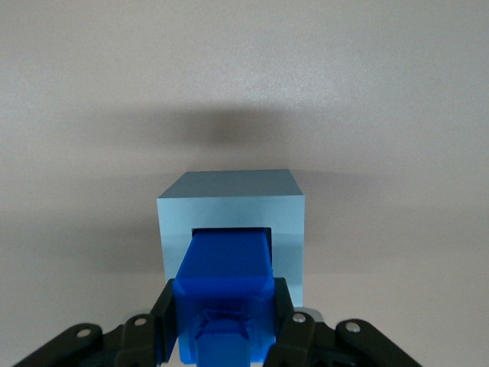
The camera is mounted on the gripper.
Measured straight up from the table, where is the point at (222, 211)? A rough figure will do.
77 mm
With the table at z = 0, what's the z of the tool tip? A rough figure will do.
112 mm
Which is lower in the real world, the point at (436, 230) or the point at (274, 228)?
the point at (436, 230)
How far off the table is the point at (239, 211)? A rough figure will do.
77 mm
